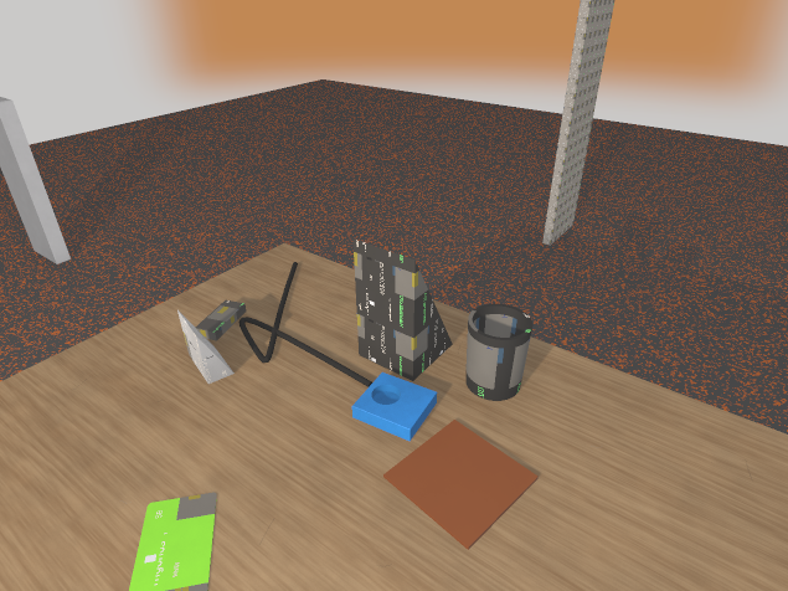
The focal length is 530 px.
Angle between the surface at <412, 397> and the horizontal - 0°
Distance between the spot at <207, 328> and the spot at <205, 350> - 8.7cm
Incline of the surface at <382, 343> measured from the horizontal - 90°
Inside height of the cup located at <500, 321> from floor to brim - 7.1cm
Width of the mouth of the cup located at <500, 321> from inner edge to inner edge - 5.3cm
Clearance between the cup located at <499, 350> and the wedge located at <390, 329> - 3.7cm
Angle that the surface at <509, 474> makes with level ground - 0°
